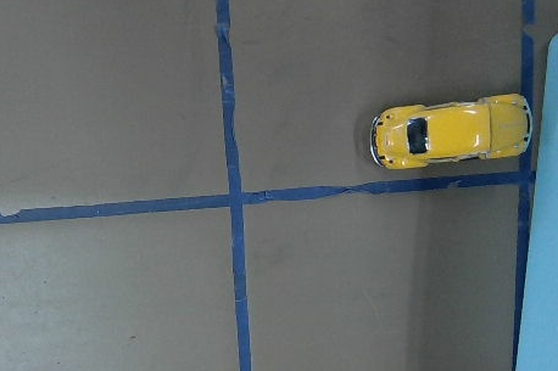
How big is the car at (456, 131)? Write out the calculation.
Actual span ≈ 11.6 cm
Endpoints: (370, 142), (531, 123)
Span in the image = √((531 - 370)² + (142 - 123)²) = 162 px
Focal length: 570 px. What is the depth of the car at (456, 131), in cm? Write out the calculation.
Depth = focal length × actual span / span in the image = 570 × 11.6 / 162 = 40.8 cm
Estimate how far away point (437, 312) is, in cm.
48.1
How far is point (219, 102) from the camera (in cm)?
44.4
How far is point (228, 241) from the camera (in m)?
0.465
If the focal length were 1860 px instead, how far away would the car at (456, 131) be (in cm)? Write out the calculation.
Depth = focal length × actual span / span in the image = 1860 × 11.6 / 162 = 133.2 cm
